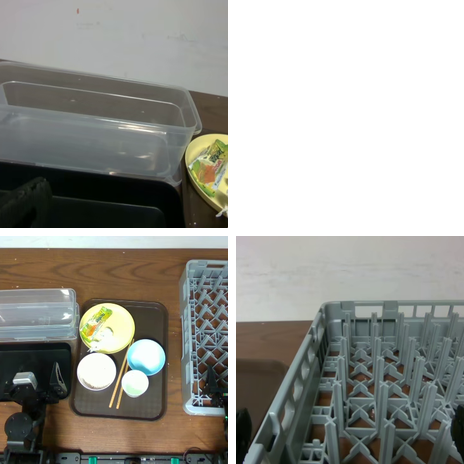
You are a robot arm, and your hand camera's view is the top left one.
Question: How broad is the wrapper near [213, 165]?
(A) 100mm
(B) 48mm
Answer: (B)

